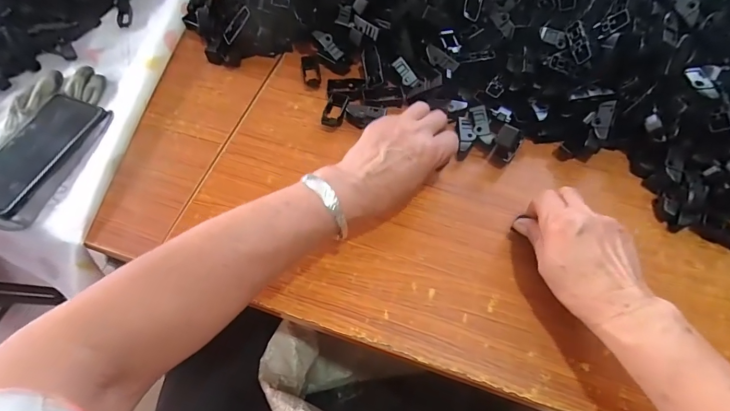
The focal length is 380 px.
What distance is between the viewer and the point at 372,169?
341 mm

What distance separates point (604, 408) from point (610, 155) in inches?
10.82

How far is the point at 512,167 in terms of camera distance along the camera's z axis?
17.33 inches

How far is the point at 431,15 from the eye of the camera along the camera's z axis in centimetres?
47.5

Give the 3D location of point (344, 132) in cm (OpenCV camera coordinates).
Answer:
(-2.5, -8.9, 46.7)

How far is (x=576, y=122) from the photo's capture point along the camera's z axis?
1.425ft

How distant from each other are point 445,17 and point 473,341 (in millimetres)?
386

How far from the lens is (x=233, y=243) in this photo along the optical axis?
273 millimetres

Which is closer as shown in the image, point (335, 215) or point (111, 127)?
point (335, 215)

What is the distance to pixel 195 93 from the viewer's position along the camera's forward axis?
19.61 inches

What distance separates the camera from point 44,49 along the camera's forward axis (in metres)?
0.53

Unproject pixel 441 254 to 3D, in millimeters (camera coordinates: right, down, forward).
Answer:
(78, 50, 390)

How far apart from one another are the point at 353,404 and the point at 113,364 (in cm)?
46.8

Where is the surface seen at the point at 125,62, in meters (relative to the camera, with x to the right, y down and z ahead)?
(-0.328, -0.195, 0.518)

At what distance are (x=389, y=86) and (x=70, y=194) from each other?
0.39 m

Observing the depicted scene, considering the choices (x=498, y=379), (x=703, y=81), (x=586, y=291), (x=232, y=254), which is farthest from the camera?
(x=703, y=81)

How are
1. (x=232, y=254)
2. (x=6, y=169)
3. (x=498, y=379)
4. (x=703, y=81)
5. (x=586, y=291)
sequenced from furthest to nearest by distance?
(x=6, y=169) > (x=703, y=81) > (x=498, y=379) > (x=586, y=291) > (x=232, y=254)

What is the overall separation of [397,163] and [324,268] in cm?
13.0

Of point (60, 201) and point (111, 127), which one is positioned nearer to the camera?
point (60, 201)

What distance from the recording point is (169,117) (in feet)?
1.56

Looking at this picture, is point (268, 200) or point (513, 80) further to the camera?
point (513, 80)

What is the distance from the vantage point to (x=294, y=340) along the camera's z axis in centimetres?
48.1

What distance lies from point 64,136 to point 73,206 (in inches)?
3.58
